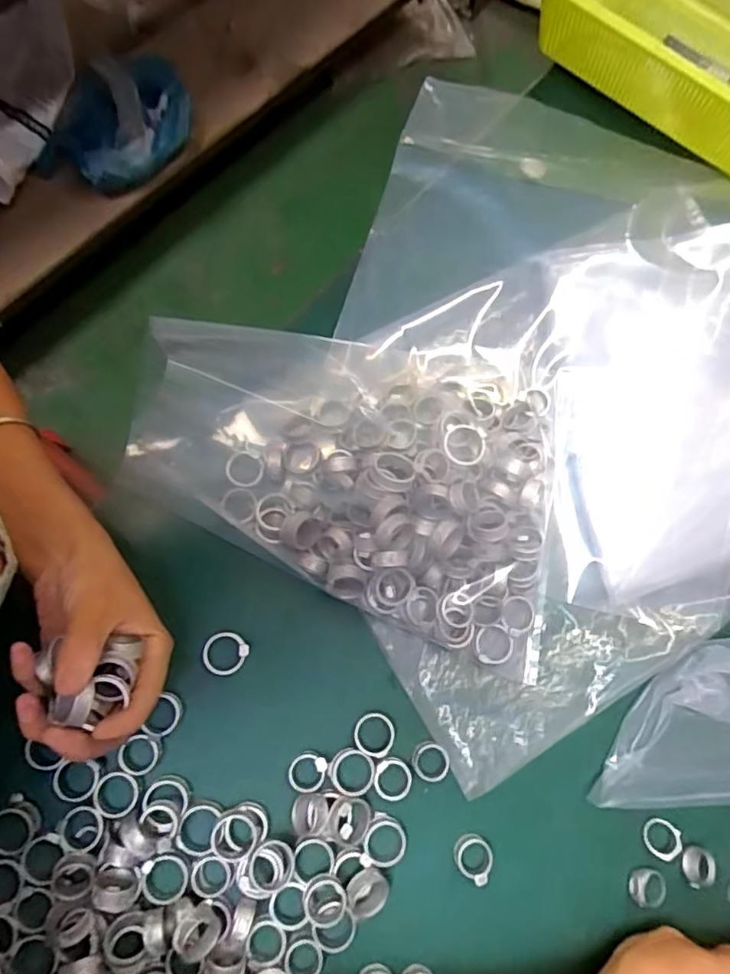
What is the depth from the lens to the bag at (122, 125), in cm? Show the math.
Edge pixels: (49, 136), (190, 135)
Actual size across the line of sight ≈ 23.6 cm
Size in the image = √((190 - 49)² + (136 - 135)²) = 141 px
Focal length ≈ 590 px
Distance from the camera = focal length × actual size / size in the image = 590 × 23.6 / 141 = 98.8 cm
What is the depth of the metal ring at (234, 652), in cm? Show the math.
Edge pixels: (200, 652), (250, 652)
Actual size across the line of sight ≈ 3.2 cm
Size in the image = 250 - 200 = 50 px
Distance from the camera = focal length × actual size / size in the image = 590 × 3.2 / 50 = 37.8 cm
